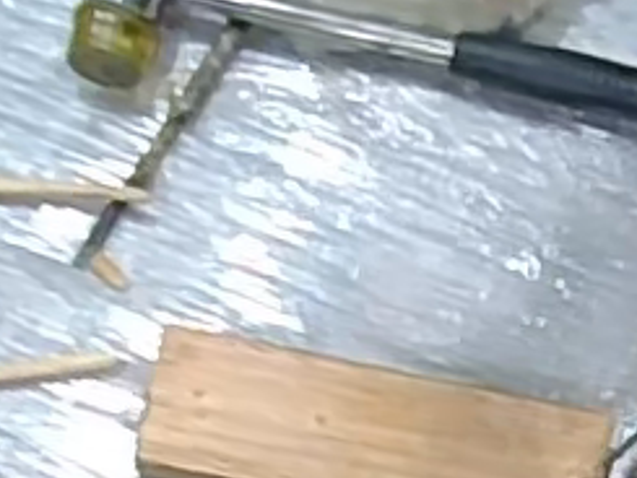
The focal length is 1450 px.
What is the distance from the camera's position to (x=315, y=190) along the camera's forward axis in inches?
22.06

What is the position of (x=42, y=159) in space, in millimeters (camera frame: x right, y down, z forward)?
(-108, -31, 569)

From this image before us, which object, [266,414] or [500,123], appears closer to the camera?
[266,414]

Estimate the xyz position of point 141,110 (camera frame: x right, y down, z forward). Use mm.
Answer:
(-71, -51, 580)

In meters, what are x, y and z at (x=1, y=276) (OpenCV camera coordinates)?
(-0.120, 0.014, 0.548)

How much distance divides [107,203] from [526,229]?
0.161 m

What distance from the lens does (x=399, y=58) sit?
574 mm

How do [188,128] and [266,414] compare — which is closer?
[266,414]

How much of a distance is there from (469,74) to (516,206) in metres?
0.056

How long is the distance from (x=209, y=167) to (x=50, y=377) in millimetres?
103

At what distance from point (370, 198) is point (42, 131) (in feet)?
0.436

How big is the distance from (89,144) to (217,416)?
136 mm

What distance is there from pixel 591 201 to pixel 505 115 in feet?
0.157

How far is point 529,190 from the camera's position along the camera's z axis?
0.561 metres

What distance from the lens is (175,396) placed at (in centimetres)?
50.2

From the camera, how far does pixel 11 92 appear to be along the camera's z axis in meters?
0.579

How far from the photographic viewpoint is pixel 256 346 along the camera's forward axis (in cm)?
51.0

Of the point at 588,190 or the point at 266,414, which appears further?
the point at 588,190

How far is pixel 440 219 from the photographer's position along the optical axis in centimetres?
55.5

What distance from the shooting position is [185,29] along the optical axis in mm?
588

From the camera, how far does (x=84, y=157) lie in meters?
0.572
